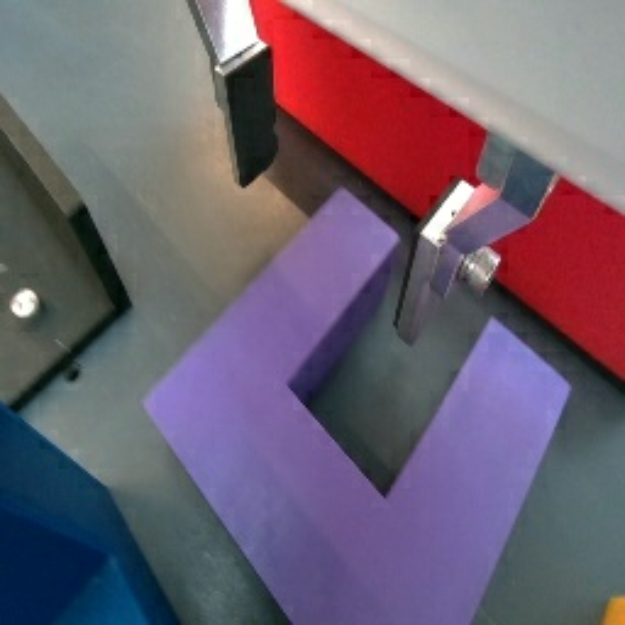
* **depth offset the spot at pixel (x=394, y=333) relative to the spot at pixel (x=262, y=299):** 0.030 m
* **estimated depth of the spot at pixel (x=101, y=52):** 0.246 m
* **the spot at pixel (x=594, y=333) ↔ the spot at pixel (x=296, y=32) distance:** 0.168 m
* **the spot at pixel (x=164, y=521) depth (from camera):** 0.132 m
* **farther-by the spot at pixel (x=296, y=32) vs the spot at pixel (x=594, y=333):** 0.035 m
* **range to the spot at pixel (x=362, y=548):** 0.103 m
* **the spot at pixel (x=394, y=333) distance from the spot at pixel (x=362, y=548):** 0.079 m
